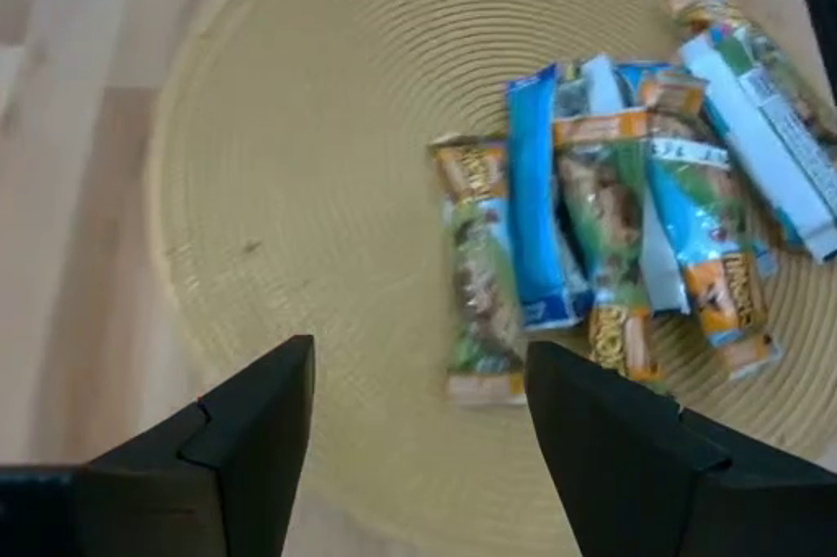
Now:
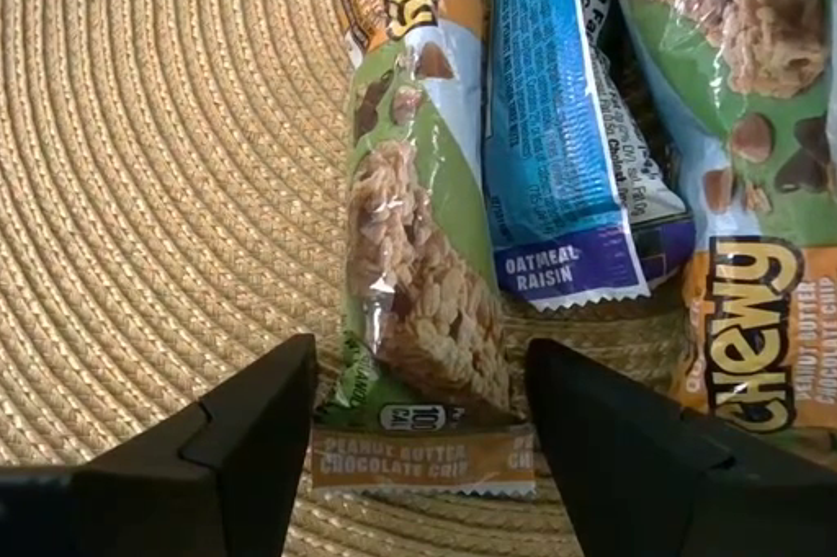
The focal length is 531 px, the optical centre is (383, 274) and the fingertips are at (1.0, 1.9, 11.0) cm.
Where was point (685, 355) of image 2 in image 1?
[588, 349]
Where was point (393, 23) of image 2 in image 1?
[470, 195]
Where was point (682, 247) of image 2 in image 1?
[588, 304]
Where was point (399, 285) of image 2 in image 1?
[484, 309]
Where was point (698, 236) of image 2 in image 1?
[594, 300]
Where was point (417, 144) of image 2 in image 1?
[487, 251]
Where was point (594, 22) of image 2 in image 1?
[555, 206]
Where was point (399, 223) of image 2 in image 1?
[481, 284]
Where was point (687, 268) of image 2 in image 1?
[590, 313]
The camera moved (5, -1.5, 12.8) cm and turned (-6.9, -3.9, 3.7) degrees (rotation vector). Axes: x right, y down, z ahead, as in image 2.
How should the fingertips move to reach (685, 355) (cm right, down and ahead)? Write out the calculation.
In image 1: (588, 349)
Lens distortion: small
Without the rotation = (588, 349) rotated by (6.9, 3.9, -3.7) degrees = (631, 271)
Disparity in y = 271 - 355 = -84 px
Pixels from centre = 271 - 274 = -3 px
Depth = (focal length × move down - pixels from centre × move ahead) / disparity = (531 × (-1.5) - (-3) × 12.8) / (-84) = (-796.5 - (-38.4)) / (-84) = -758.1 / (-84) = 9.0 cm
Right of the camera = (x - centre x) × depth / focal length = (685 - 383) × 9.0 / 531 = 5.1 cm
Down from the camera = (y - centre y) × depth / focal length = (355 - 274) × 9.0 / 531 = 1.4 cm
From the fingertips = (right, down, depth) - fingertips = (5.1, 1.4, 9.0) - (1.0, 1.9, 11.0) = (4.1, -0.5, -2.0) cm
Would the fingertips close on that exact spot? maybe
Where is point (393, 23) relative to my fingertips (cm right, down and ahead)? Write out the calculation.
In image 1: (470, 195)
Lens distortion: small
Without the rotation = (470, 195) rotated by (6.9, 3.9, -3.7) degrees = (503, 120)
Disparity in x = 503 - 393 = 110 px
Pixels from centre = 503 - 383 = 120 px
Depth = (focal length × move right - pixels from centre × move ahead) / disparity = (531 × 5 - 120 × 12.8) / 110 = (2655 - 1536) / 110 = 1119 / 110 = 10.2 cm
Right of the camera = (x - centre x) × depth / focal length = (393 - 383) × 10.2 / 531 = 0.2 cm
Down from the camera = (y - centre y) × depth / focal length = (23 - 274) × 10.2 / 531 = -4.8 cm
From the fingertips = (right, down, depth) - fingertips = (0.2, -4.8, 10.2) - (1.0, 1.9, 11.0) = (-0.8, -6.7, -0.8) cm
Would the fingertips close on that exact spot? no
